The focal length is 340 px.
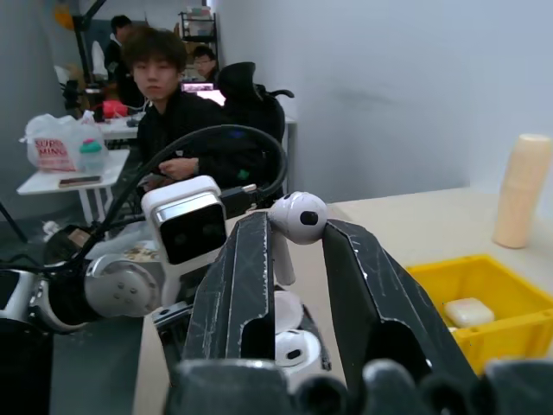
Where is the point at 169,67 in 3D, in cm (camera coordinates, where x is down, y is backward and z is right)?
(-44.1, -107.9, -32.5)

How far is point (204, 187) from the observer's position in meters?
0.216

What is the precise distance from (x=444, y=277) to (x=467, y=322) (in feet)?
0.180

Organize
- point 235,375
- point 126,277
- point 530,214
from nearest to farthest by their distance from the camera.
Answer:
point 235,375, point 126,277, point 530,214

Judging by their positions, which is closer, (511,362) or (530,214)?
(511,362)

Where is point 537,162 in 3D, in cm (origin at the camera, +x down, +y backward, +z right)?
(-7.0, -53.0, 41.4)

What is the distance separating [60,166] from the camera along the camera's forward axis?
1.310 meters

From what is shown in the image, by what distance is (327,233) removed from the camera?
0.094 metres

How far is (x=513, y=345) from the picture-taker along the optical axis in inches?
12.94

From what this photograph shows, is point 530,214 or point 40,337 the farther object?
point 530,214

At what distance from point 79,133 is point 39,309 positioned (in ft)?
3.923

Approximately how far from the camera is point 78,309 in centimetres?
30.3

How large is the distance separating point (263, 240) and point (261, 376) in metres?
0.034

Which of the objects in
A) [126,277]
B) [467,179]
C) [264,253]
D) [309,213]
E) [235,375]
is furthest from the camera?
[467,179]

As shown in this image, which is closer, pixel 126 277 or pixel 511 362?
pixel 511 362

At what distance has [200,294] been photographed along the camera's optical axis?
0.210ft

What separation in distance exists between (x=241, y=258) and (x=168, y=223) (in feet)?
0.475

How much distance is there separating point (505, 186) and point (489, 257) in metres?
0.210

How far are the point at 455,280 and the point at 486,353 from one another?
11.4cm

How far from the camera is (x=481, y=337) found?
0.309 meters

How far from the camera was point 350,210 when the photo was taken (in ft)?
2.453

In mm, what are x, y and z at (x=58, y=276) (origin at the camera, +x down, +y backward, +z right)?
(62, -302, -190)

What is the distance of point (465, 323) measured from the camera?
0.387 meters
